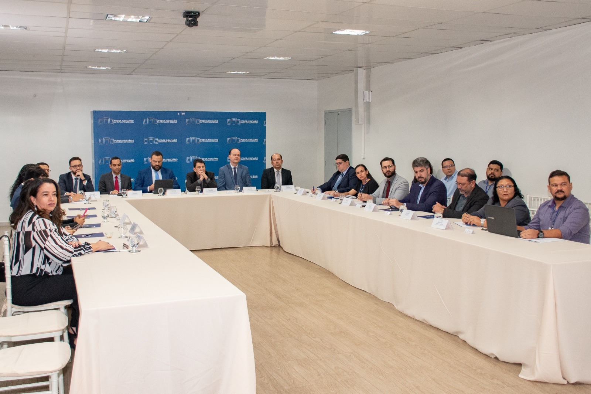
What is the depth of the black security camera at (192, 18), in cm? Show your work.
Opposite edges: (182, 15), (199, 15)
Actual span ≈ 14.9 cm
Span in the image = 199 - 182 = 17 px
Focal length ≈ 520 px
Distance from the camera = focal length * actual span / span in the image = 520 * 14.9 / 17 = 455.8 cm
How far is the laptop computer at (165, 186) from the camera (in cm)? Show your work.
Opposite edges: (154, 186), (173, 186)
Actual span ≈ 24.8 cm
Span in the image = 173 - 154 = 19 px
Distance from the camera = focal length * actual span / span in the image = 520 * 24.8 / 19 = 678.7 cm
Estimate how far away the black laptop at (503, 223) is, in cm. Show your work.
Opposite edges: (486, 220), (515, 220)
Actual span ≈ 20.5 cm
Span in the image = 515 - 486 = 29 px
Distance from the camera = focal length * actual span / span in the image = 520 * 20.5 / 29 = 367.6 cm
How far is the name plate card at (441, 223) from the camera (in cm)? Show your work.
Opposite edges: (431, 224), (452, 228)
Actual span ≈ 16.0 cm
Span in the image = sqrt((452 - 431)^2 + (228 - 224)^2) = 21 px
Distance from the camera = focal length * actual span / span in the image = 520 * 16.0 / 21 = 396.2 cm
